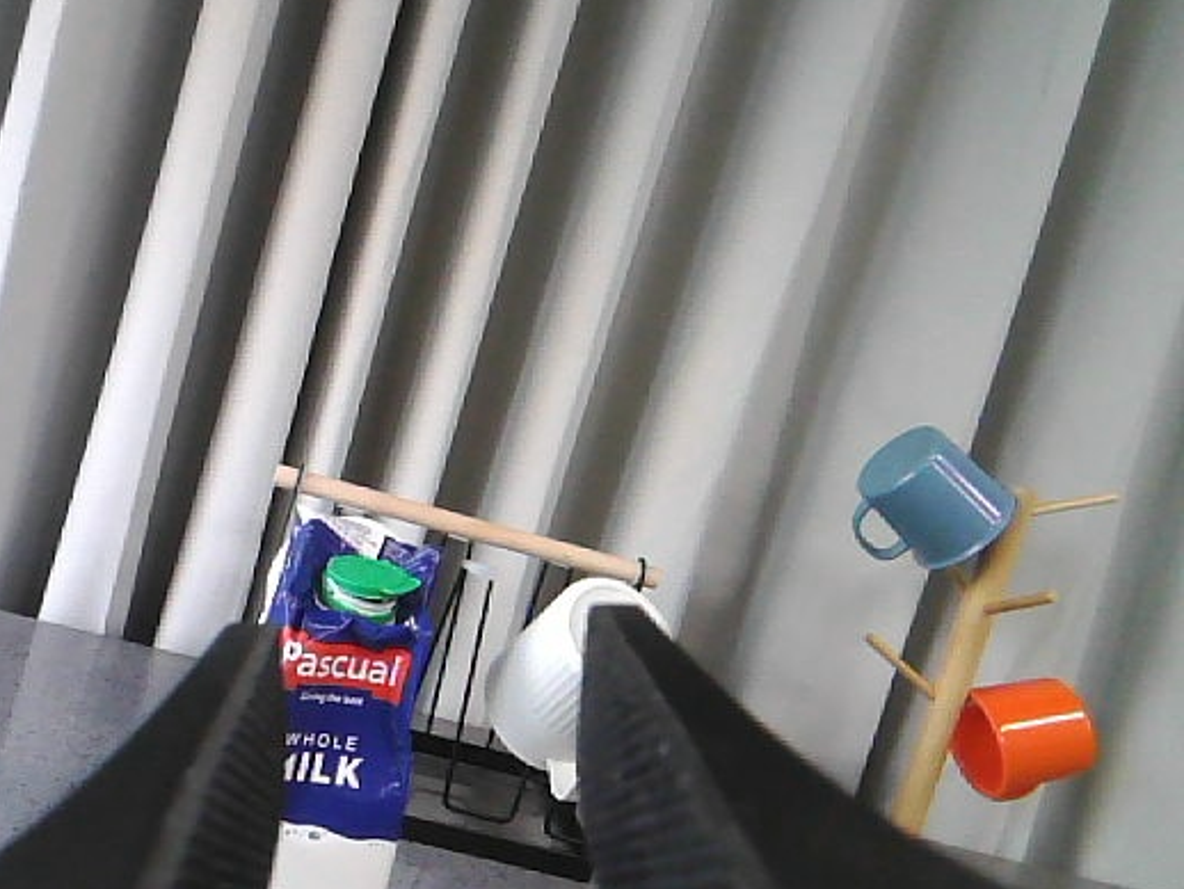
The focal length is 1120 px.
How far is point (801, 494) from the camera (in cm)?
87.0
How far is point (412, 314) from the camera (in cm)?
85.5
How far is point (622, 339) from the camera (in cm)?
85.7
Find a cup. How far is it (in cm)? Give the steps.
Location: (947, 510)
Endpoints: (869, 462), (975, 552)
Span in the image = √((975 − 869)² + (552 − 462)²) = 139 px
Real span ≈ 9.0 cm
Depth = focal length × real span / span in the image = 1120 × 9.0 / 139 = 72.5 cm
